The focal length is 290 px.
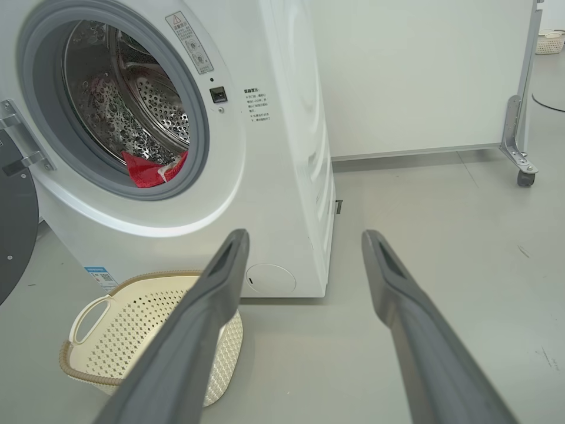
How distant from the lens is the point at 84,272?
967mm

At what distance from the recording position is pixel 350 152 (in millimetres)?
1090

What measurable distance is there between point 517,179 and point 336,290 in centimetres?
73.0

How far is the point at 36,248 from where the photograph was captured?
117.1cm

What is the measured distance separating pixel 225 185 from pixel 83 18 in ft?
0.988

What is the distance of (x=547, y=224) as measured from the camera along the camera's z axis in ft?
2.379

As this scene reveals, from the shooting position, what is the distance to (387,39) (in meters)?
0.864

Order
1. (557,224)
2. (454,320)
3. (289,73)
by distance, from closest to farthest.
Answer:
(289,73)
(454,320)
(557,224)

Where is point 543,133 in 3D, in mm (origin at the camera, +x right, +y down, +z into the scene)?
(1049, -317, 1136)

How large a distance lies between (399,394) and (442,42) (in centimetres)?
91.6

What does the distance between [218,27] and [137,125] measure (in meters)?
0.507

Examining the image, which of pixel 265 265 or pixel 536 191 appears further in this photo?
pixel 536 191

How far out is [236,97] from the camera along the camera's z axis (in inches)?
17.20

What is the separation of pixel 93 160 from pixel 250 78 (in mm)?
386

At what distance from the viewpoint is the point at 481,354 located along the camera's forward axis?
49.2 centimetres

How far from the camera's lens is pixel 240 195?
0.520 metres

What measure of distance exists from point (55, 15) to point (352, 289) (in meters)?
0.720

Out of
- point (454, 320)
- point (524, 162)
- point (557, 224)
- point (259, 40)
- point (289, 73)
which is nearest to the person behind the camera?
point (259, 40)

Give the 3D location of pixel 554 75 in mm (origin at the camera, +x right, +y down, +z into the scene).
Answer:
(1635, -824, 1696)

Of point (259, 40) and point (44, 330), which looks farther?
point (44, 330)

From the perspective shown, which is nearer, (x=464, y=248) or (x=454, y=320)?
(x=454, y=320)

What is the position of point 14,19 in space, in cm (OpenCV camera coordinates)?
(-39.6, -28.4, 44.2)

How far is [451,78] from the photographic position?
2.921ft
